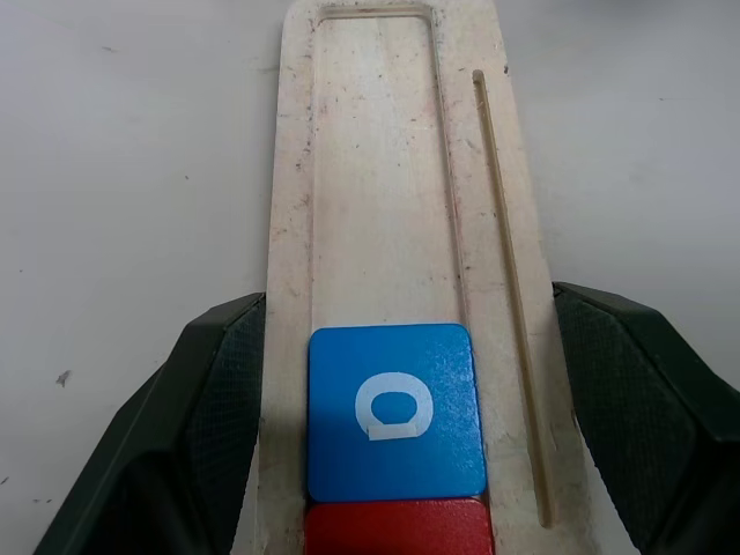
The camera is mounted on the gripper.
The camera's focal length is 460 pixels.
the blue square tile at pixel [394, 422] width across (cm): 3.3
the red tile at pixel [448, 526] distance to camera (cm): 8.0
